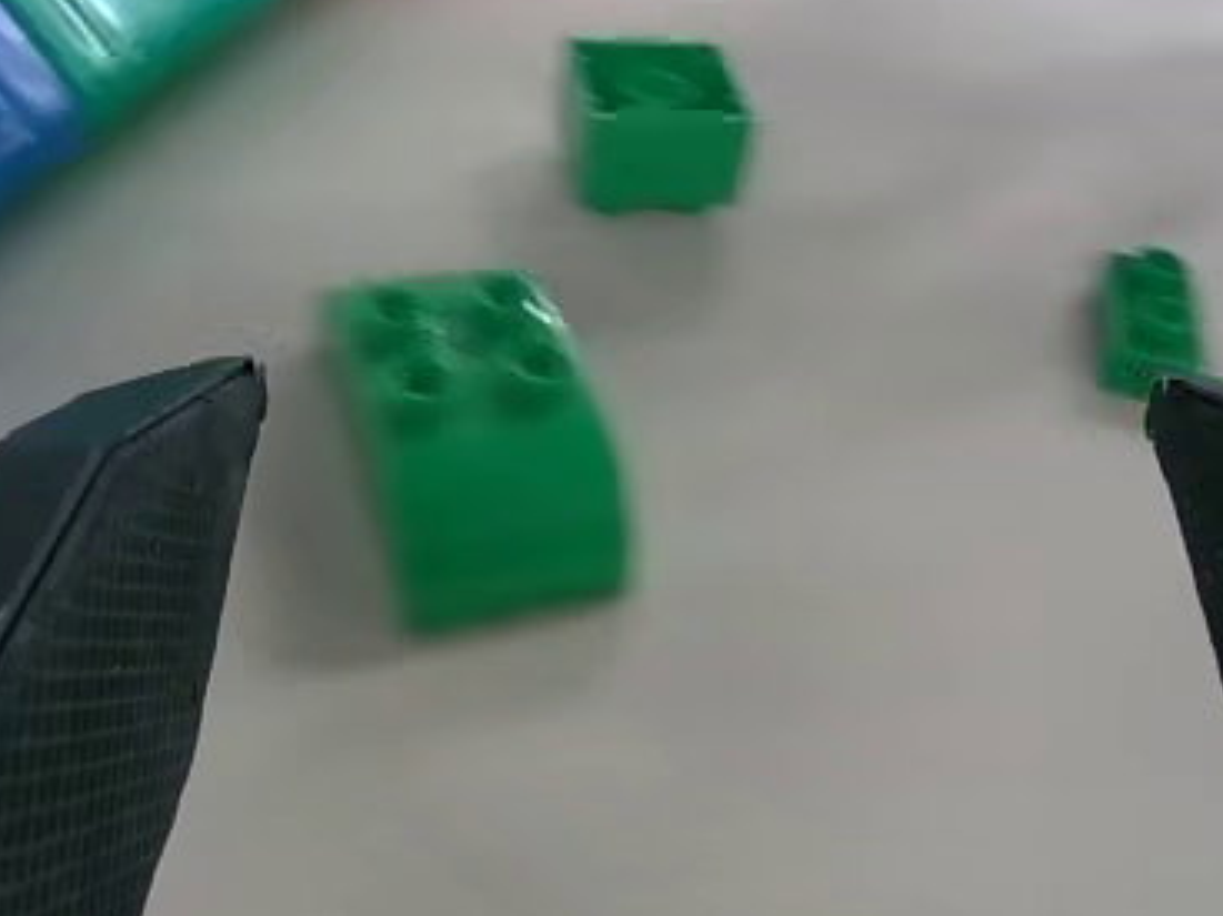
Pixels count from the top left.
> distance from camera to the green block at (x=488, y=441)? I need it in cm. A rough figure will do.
16 centimeters
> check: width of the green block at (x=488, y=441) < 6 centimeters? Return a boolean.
True
